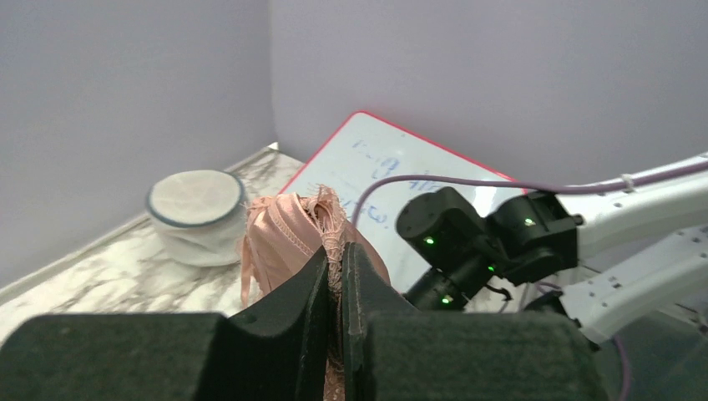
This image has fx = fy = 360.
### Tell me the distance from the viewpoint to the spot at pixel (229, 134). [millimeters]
approx. 898 millimeters

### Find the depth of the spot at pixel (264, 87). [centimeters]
approx. 93.6 centimeters

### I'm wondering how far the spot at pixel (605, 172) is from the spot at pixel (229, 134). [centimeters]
approx. 81.6 centimeters

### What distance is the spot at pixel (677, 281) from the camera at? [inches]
approx. 15.4 inches

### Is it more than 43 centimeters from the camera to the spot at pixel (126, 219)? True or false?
true

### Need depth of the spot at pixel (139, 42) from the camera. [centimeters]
approx. 62.7 centimeters

